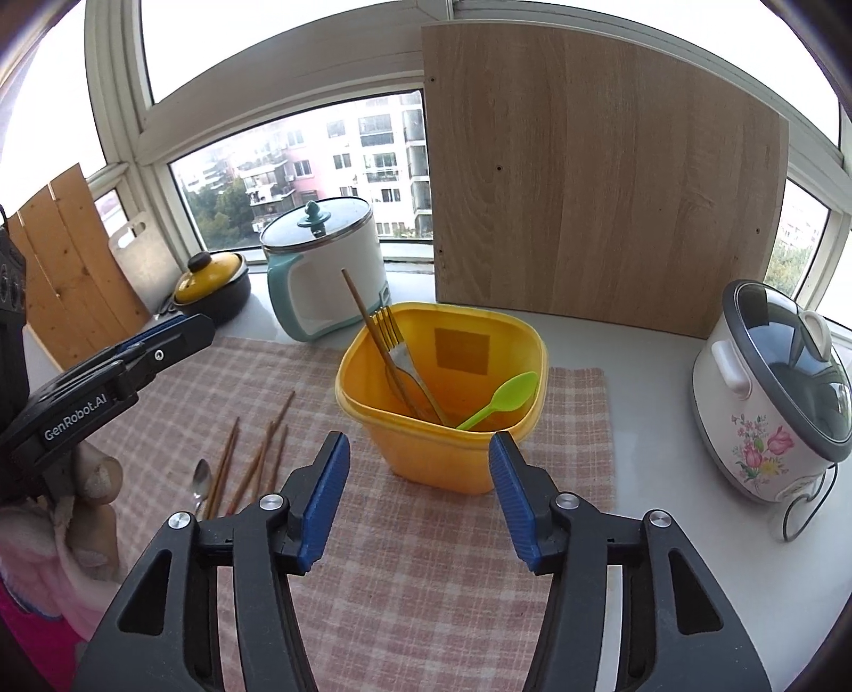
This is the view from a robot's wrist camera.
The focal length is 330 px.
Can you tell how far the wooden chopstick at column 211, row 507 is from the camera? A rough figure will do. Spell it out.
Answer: Twenty-nine centimetres.
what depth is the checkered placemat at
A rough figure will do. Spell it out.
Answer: Twenty-four centimetres.
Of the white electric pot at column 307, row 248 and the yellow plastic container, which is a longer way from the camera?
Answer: The white electric pot.
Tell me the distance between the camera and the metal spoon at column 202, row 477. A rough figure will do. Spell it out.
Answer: Thirty-one centimetres.
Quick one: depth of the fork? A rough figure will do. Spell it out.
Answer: Twenty-eight centimetres.
